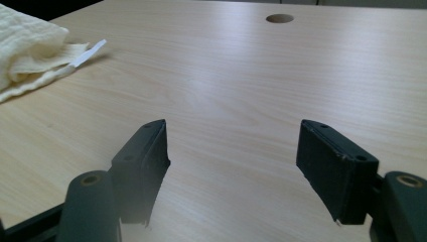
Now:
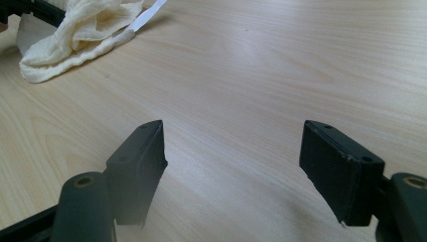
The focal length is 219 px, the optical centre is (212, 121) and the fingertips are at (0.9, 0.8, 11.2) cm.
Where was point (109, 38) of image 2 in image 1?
[49, 72]
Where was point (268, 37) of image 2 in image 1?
[204, 86]
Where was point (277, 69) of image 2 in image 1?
[212, 115]
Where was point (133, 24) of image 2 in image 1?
[74, 61]
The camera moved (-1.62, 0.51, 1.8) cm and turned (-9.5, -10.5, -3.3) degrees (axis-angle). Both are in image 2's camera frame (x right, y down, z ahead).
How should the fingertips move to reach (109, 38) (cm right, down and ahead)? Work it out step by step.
Same point in image 1: (49, 72)
Lens distortion: small
With the camera's turn undone = (49, 72) rotated by (9.5, 10.5, 3.3) degrees = (102, 32)
Disparity in x = 102 - 109 = -7 px, too small to triangulate
Estimated depth ~ 27.8 cm
Right of the camera = (x - centre x) * depth / focal length = (109 - 212) * 27.8 / 219 = -13.1 cm
Down from the camera = (y - centre y) * depth / focal length = (38 - 121) * 27.8 / 219 = -10.5 cm
From the fingertips = (right, down, depth) - fingertips = (-13.1, -10.5, 27.8) - (0.9, 0.8, 11.2) = (-14.0, -11.3, 16.6) cm
Between the fingers? no
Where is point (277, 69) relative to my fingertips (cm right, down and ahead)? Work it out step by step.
Same point in image 1: (212, 115)
Lens distortion: small
With the camera's turn undone = (212, 115) rotated by (9.5, 10.5, 3.3) degrees = (254, 79)
Disparity in x = 254 - 277 = -23 px
Pixels from centre = 254 - 212 = 42 px
Depth = (focal length * move right - pixels from centre * move ahead) / disparity = (219 * (-1.62) - 42 * 1.8) / (-23) = (-354.78 - 75.6) / (-23) = -430.38 / (-23) = 18.7 cm
Right of the camera = (x - centre x) * depth / focal length = (277 - 212) * 18.7 / 219 = 5.6 cm
Down from the camera = (y - centre y) * depth / focal length = (69 - 121) * 18.7 / 219 = -4.4 cm
From the fingertips = (right, down, depth) - fingertips = (5.6, -4.4, 18.7) - (0.9, 0.8, 11.2) = (4.7, -5.2, 7.5) cm
Between the fingers? no
